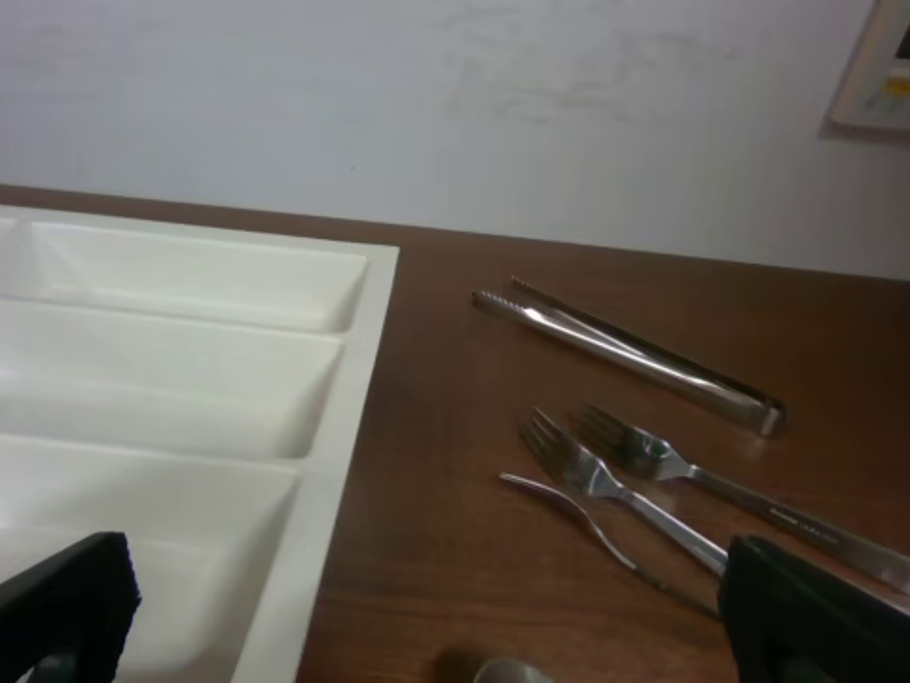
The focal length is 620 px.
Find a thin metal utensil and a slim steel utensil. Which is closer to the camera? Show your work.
Thin metal utensil: at (546, 492), depth ≈ 32.3 cm
Slim steel utensil: at (550, 315), depth ≈ 47.0 cm
Compare the depths: 32.3 < 47.0
Closer to the camera: thin metal utensil
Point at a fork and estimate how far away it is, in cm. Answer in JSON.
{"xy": [639, 452], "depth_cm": 34.4}
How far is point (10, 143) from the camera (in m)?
0.589
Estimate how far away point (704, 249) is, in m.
0.614
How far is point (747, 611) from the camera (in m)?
0.087
